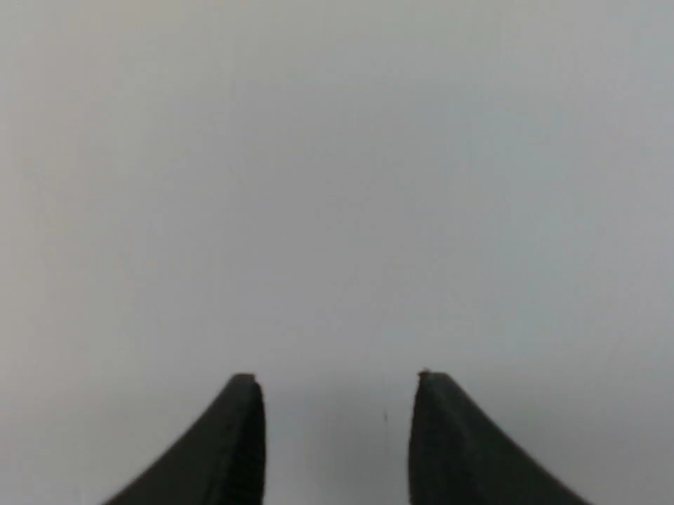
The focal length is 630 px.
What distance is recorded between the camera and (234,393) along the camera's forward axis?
105 millimetres

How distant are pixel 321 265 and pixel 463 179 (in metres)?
0.045

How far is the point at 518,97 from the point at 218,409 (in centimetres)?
12.0

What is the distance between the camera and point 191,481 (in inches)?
3.06

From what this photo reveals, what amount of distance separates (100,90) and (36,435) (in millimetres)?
95

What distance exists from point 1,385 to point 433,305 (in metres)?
0.119

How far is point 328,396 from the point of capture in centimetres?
17.7

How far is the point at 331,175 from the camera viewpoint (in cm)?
17.1

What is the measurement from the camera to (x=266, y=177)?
0.557 feet

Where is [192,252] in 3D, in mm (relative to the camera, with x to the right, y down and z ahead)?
(-39, 0, 170)

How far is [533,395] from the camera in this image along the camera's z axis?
180 millimetres

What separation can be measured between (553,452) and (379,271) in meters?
0.074

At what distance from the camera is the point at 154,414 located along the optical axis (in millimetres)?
174

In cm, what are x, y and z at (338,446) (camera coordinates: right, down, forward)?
(0.0, 5.5, 17.8)

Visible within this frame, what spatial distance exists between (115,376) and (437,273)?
0.304 feet

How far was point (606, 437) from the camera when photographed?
0.185 m

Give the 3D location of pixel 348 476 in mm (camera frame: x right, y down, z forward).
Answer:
(3, 63, 178)

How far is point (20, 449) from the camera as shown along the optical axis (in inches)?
6.78
